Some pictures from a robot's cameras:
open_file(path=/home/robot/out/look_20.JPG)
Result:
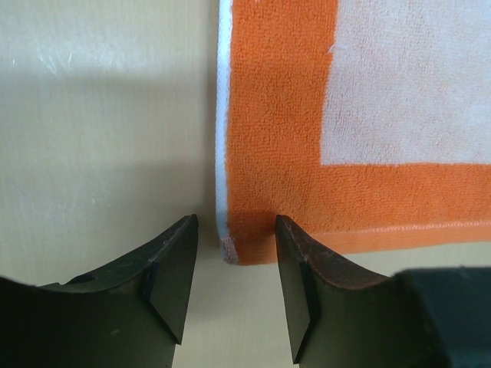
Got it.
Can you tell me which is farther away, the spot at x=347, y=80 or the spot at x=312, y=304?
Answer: the spot at x=347, y=80
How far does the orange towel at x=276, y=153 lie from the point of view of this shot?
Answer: ~15.1 centimeters
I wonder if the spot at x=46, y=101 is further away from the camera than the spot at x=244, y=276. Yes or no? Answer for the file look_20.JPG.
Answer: no
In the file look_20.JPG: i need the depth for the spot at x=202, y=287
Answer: ~16.3 centimeters
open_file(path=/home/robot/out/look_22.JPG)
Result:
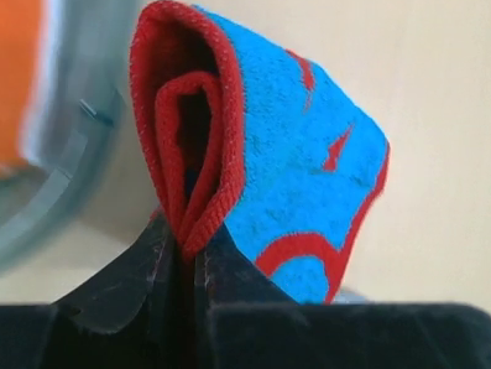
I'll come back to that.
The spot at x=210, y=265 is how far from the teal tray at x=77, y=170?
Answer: ~18.2 centimeters
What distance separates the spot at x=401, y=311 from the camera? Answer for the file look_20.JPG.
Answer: ~3.7 centimeters
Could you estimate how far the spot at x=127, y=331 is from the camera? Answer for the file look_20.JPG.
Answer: ~6.6 centimeters
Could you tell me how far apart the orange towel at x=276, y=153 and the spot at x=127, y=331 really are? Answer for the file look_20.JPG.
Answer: ~10.7 centimeters
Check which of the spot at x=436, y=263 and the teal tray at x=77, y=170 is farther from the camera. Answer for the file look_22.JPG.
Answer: the spot at x=436, y=263
